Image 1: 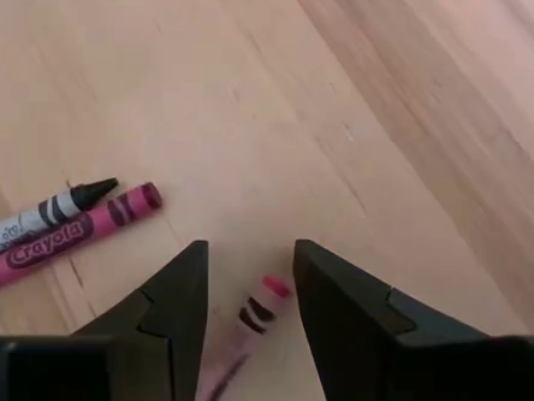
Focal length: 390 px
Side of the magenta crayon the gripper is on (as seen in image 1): right
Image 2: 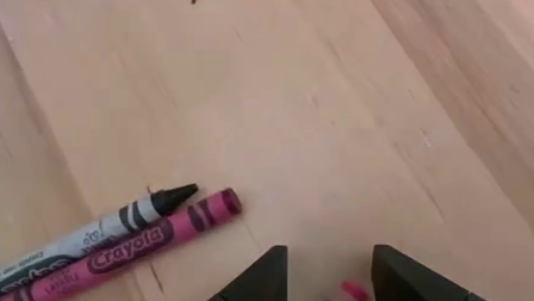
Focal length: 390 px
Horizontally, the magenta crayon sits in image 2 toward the left.
